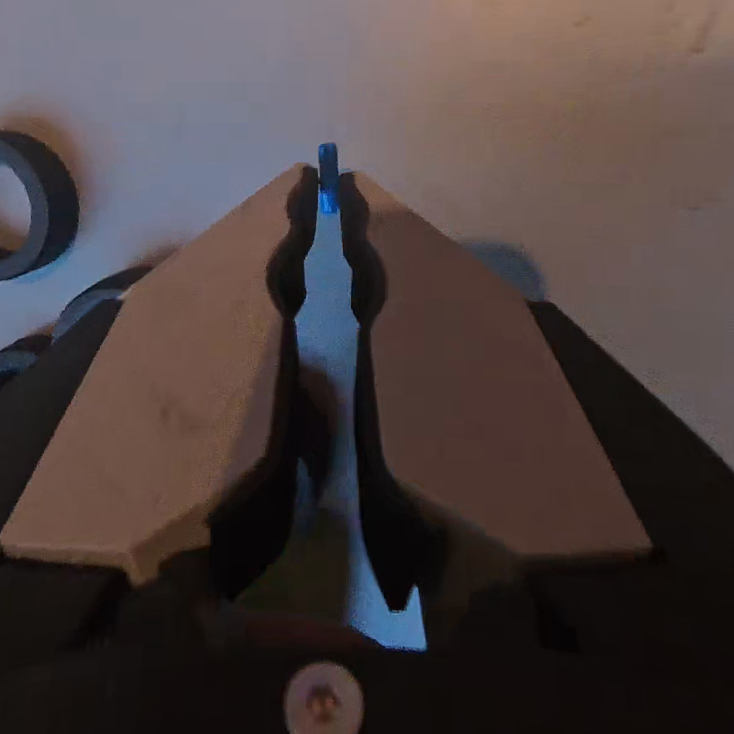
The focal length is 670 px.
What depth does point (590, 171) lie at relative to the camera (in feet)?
0.536

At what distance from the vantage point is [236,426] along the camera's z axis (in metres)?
0.079

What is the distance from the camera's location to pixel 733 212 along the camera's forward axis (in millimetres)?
162

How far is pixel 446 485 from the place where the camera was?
2.93 inches

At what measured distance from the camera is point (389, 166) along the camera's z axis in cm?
17.0

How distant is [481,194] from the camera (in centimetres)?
16.9

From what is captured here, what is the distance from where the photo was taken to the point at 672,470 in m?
0.077
